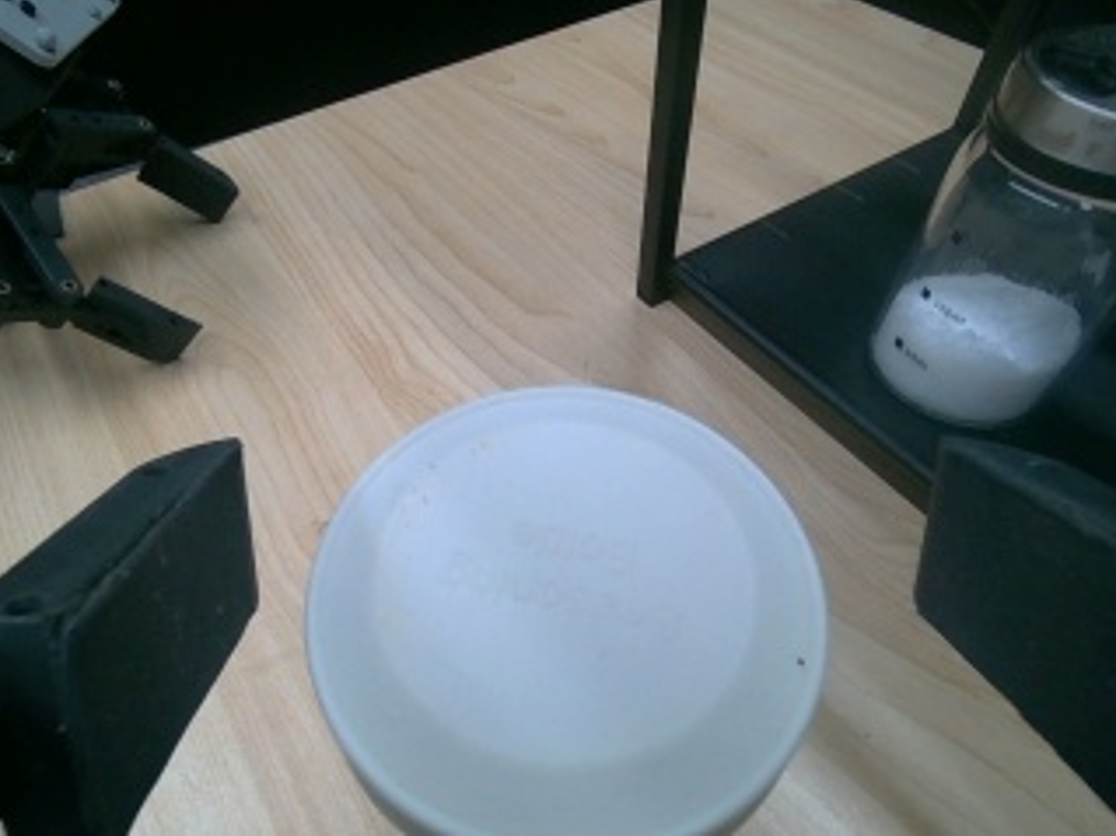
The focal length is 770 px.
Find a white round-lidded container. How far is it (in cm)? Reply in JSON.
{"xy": [564, 603], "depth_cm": 7.7}
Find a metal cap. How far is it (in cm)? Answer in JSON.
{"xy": [1110, 113], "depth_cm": 17.2}
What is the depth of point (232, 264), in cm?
33.6
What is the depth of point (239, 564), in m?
0.088
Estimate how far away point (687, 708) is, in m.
0.070
